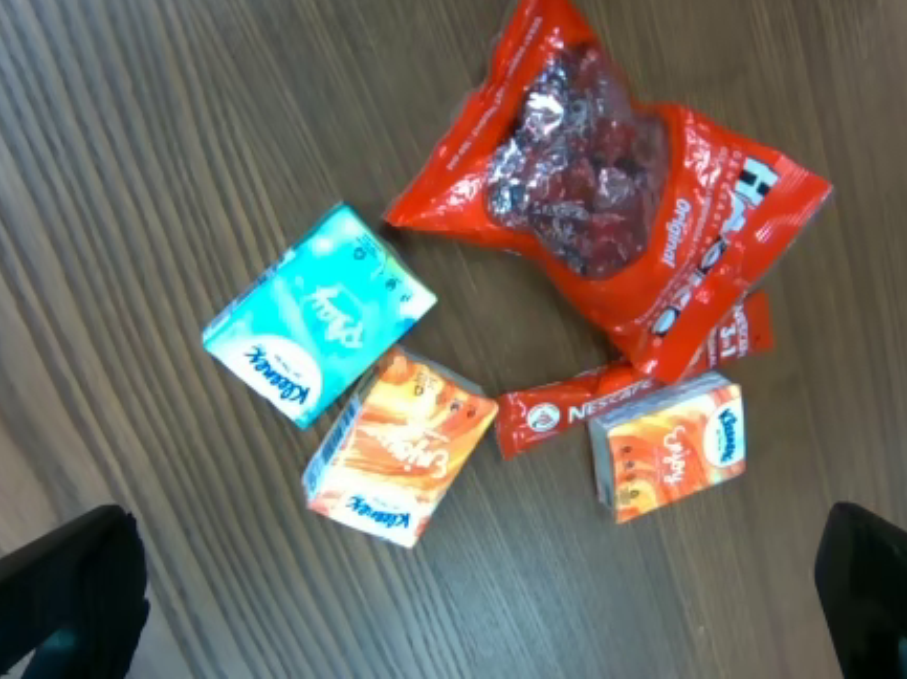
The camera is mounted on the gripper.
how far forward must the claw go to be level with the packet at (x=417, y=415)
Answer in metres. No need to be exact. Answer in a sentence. Along the gripper's pointing direction, the packet at (x=417, y=415) lies ahead of the fingertips by 0.16 m.
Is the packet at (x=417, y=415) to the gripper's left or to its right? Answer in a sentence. With the gripper as reference, the packet at (x=417, y=415) sits to the left.
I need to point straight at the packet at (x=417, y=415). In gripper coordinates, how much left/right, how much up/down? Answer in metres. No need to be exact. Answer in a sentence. Aligning the claw with the packet at (x=417, y=415) in the gripper's own frame takes 0.03 m left and 0.09 m down.
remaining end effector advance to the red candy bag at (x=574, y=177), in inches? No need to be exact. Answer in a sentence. The forward offset of the red candy bag at (x=574, y=177) from the gripper's fingertips along the gripper's pointing direction is 7 in.
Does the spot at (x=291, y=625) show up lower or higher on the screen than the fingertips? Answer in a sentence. The spot at (x=291, y=625) is lower in the picture.
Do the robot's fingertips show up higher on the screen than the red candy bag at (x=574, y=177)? No.
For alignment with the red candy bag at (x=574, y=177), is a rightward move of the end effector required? Yes
